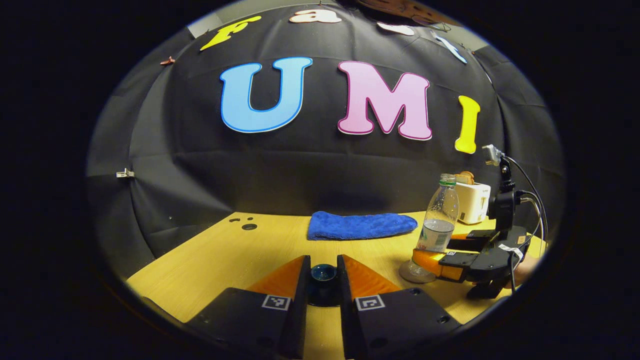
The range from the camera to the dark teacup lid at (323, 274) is 4.7 inches.
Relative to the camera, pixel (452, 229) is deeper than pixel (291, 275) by 3.0 inches.
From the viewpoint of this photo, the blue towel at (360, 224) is 20.2 inches away.
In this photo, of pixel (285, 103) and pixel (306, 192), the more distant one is pixel (306, 192).
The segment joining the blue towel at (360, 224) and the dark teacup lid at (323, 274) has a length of 16.5 inches.
